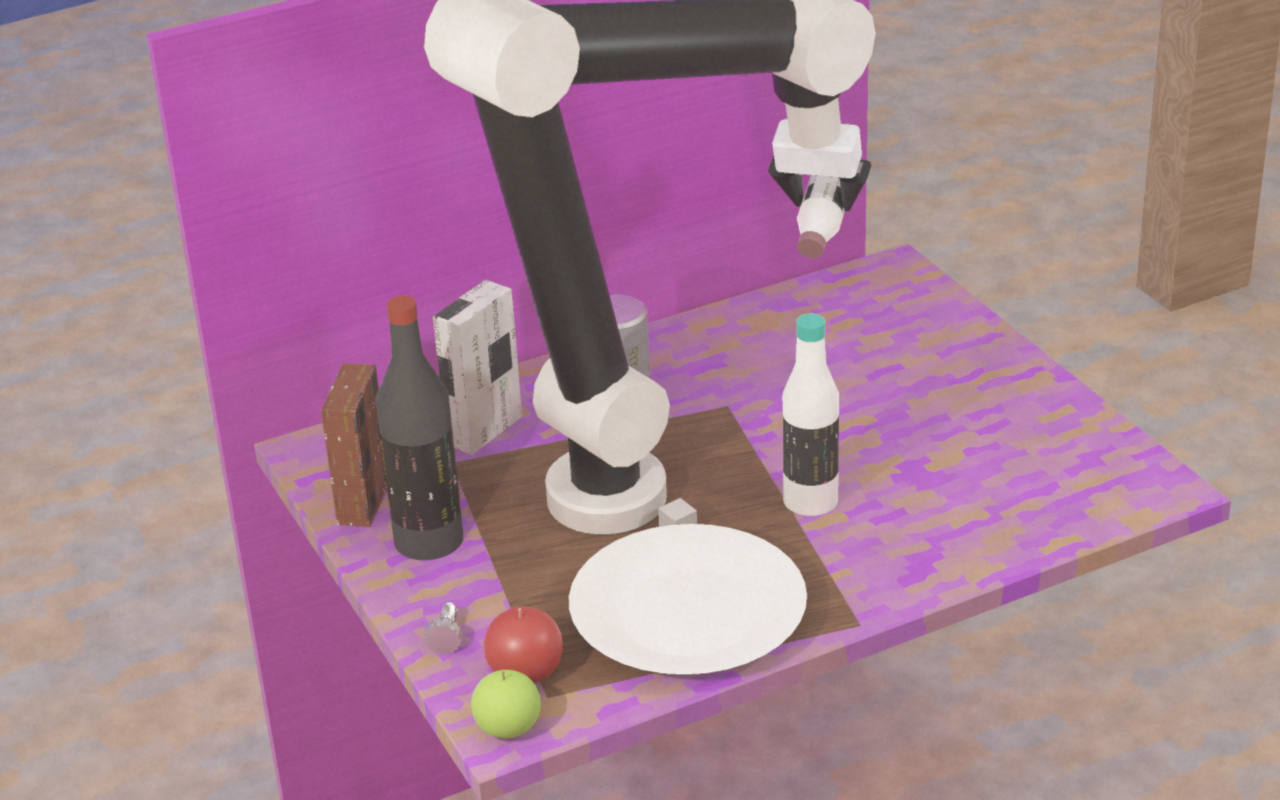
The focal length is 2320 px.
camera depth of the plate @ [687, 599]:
8 ft
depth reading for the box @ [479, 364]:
9 ft
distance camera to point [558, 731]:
7 ft
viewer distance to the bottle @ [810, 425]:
8 ft
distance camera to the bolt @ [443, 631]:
8 ft
